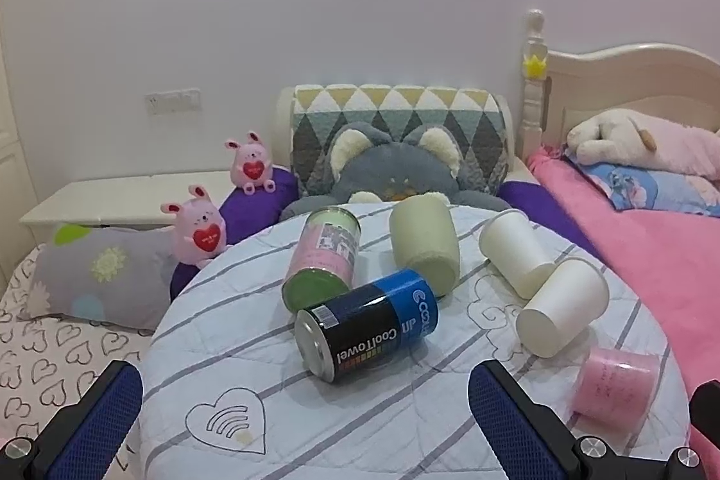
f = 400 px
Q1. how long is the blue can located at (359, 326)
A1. roughly 11.9 cm

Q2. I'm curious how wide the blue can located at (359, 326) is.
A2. roughly 5.8 cm

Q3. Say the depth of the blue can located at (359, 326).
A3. roughly 29.4 cm

